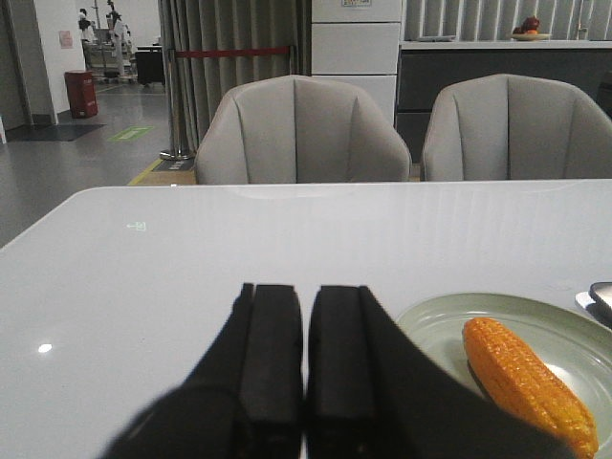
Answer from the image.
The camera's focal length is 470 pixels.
Is pixel (105, 245) nearer to the point the photo was taken from than pixel (60, 295)? no
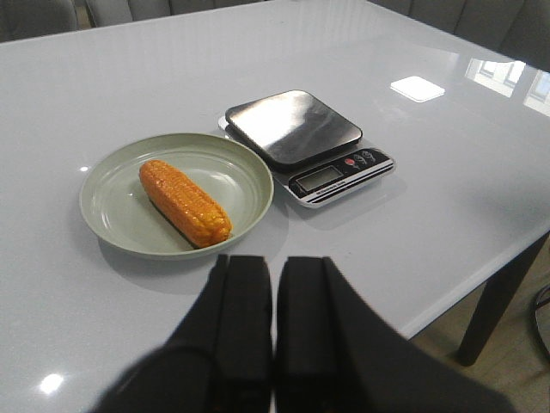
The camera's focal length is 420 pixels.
Is pixel (456, 100) nearer to the point the photo was taken from than pixel (309, 27)? yes
